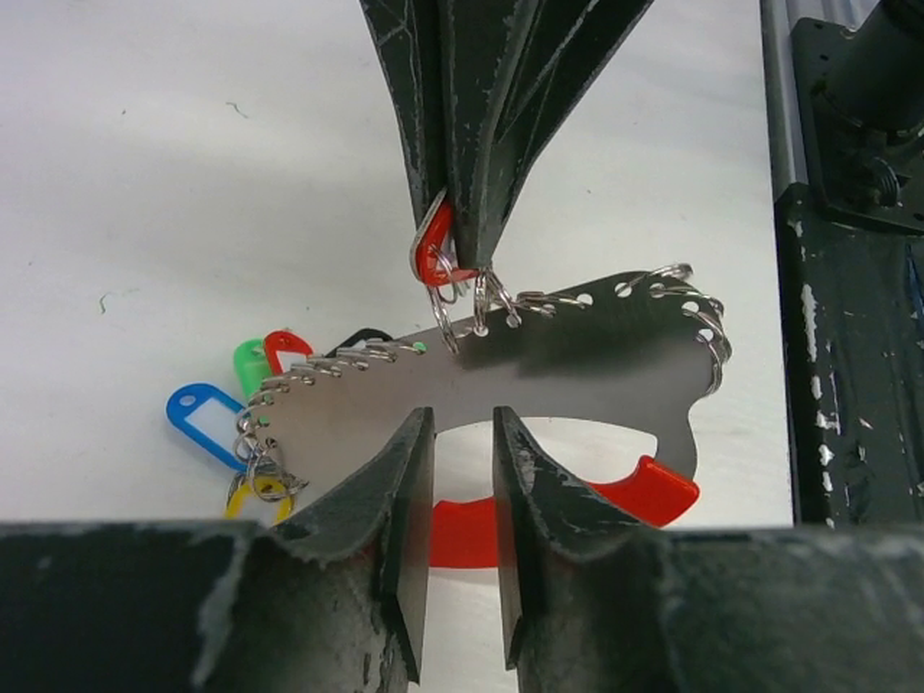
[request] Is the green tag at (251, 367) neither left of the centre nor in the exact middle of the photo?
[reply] no
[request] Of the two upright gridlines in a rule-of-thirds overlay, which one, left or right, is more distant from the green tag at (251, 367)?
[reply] right
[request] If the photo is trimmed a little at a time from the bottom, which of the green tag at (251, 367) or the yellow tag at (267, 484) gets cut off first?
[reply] the yellow tag
